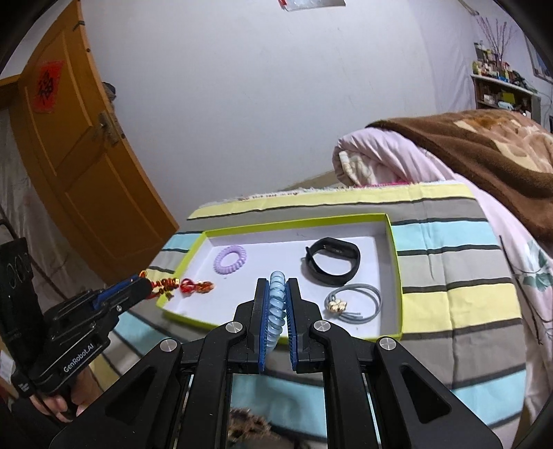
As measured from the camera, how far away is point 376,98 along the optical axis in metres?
1.06

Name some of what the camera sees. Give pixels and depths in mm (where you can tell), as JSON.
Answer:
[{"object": "black wristband", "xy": [334, 260], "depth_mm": 245}, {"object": "brown blanket", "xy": [484, 145]}, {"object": "red knot ornament", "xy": [195, 286], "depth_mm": 279}, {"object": "purple spiral hair tie", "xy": [231, 260]}, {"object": "striped bedspread", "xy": [449, 300], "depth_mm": 148}, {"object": "orange door", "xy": [80, 165]}]

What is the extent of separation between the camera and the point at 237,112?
1.06 metres

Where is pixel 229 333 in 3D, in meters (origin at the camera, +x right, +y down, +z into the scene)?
(-0.016, 0.036, 0.069)

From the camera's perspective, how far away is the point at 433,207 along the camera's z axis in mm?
242

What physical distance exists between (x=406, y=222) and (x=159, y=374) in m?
0.30

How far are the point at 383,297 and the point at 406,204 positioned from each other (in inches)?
6.31

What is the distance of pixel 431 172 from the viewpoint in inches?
13.67

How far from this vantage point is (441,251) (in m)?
0.19

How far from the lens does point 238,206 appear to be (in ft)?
1.44

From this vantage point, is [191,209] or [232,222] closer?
[232,222]

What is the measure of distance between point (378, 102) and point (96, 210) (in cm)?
189.4

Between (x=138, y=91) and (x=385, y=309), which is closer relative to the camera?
(x=385, y=309)

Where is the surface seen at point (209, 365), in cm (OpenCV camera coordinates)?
(-1.9, 4.0, 5.2)

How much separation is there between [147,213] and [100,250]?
2.111 ft

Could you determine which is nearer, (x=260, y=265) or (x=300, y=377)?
(x=300, y=377)

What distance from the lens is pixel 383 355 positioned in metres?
0.05

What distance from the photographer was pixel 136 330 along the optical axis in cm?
25.5
